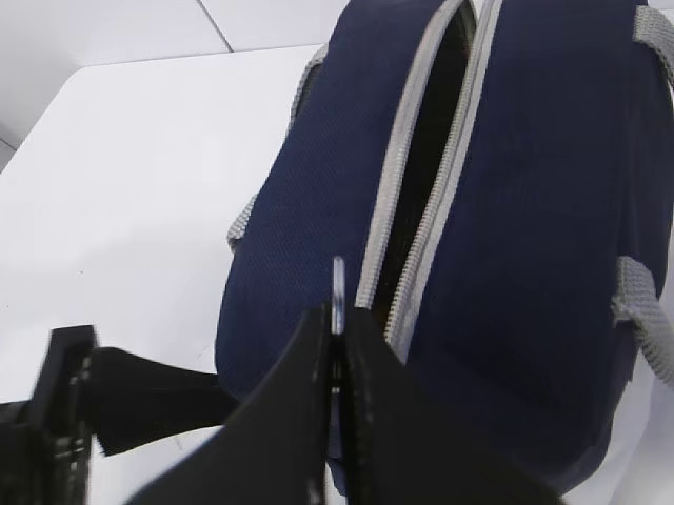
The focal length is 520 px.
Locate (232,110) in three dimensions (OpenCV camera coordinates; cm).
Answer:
(-12.5, -14.3, 60.3)

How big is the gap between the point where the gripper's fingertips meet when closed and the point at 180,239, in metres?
0.43

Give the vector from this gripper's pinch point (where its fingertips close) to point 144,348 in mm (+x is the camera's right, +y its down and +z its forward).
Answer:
(-172, 78, 343)

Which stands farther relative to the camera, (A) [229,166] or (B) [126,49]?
(B) [126,49]

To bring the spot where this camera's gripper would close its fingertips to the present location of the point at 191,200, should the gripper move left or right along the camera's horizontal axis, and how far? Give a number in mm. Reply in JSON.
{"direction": "left", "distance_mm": 155}

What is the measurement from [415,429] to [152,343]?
43.7 cm

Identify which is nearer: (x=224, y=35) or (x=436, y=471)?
(x=436, y=471)

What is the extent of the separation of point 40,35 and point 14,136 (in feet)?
1.29

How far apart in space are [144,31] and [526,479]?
748 millimetres

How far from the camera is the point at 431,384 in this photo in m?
0.14

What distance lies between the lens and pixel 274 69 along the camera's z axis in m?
0.61

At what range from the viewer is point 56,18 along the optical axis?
2.326 feet

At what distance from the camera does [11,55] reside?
31.98 inches

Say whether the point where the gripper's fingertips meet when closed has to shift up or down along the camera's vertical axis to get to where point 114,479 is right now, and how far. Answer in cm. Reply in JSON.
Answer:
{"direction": "down", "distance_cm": 16.8}

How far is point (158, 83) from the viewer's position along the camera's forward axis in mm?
697

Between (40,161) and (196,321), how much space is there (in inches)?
16.10

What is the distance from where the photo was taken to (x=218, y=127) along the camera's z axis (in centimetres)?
59.6

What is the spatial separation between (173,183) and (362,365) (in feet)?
1.72

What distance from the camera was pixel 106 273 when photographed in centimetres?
53.4

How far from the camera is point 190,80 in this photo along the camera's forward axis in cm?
67.1

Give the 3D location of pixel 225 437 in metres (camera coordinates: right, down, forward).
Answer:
(-0.015, 0.027, 0.070)

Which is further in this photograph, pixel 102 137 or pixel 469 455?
pixel 102 137

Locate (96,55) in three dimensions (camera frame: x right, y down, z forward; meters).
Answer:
(-0.356, -0.262, 0.765)

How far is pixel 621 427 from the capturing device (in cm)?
30.1

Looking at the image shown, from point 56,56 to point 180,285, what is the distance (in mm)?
521

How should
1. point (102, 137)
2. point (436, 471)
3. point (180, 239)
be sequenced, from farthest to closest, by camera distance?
point (102, 137)
point (180, 239)
point (436, 471)

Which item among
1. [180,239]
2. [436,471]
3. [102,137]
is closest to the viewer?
[436,471]
